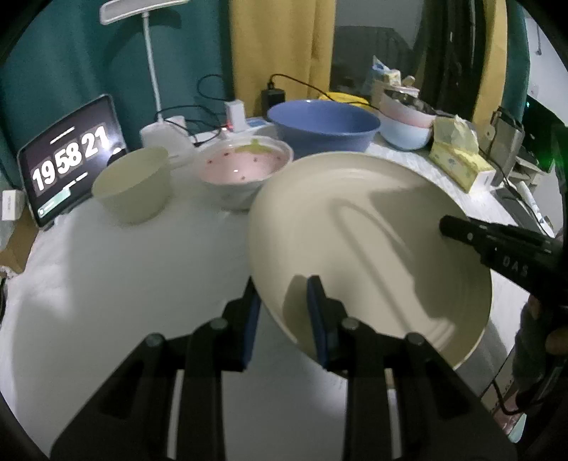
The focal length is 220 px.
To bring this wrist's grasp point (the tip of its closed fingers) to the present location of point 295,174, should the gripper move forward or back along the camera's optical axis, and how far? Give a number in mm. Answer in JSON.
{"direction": "forward", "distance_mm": 39}

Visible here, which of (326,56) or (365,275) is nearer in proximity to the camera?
(365,275)

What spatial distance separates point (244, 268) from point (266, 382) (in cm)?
10.8

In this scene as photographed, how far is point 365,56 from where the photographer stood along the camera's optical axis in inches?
24.71

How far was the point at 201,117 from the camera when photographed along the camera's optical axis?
405 millimetres

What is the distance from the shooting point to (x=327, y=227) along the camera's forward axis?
0.533 ft

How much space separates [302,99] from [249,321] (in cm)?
50.5

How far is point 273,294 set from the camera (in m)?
0.11

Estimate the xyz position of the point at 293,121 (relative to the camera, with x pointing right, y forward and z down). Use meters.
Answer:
(0.018, 0.330, -0.178)

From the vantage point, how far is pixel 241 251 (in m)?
0.22

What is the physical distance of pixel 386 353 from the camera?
0.212 feet

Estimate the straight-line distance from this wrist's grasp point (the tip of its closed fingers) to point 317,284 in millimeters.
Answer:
29

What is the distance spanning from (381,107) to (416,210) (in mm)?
276

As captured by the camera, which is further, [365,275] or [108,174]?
[108,174]

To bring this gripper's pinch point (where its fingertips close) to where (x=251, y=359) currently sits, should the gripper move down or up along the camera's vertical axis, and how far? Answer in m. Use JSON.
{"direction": "down", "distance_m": 0.066}

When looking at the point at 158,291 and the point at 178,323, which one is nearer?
the point at 178,323

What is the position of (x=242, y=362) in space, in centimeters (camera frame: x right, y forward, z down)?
(-1.4, 6.5, 4.7)

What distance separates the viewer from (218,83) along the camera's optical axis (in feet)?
1.25

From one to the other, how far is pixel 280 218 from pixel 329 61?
45.3 cm

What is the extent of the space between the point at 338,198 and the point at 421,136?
29.0 cm

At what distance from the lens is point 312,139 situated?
0.790 feet

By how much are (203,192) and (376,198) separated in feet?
0.73

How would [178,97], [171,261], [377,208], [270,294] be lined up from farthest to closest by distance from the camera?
[178,97] > [171,261] > [377,208] > [270,294]

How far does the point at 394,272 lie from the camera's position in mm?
144

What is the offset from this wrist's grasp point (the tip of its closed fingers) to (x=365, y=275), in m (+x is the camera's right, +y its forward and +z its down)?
(0.058, 0.011, -0.003)

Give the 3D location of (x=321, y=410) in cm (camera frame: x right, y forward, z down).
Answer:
(2.9, 11.6, 13.2)

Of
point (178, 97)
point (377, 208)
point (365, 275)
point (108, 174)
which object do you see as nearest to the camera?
point (365, 275)
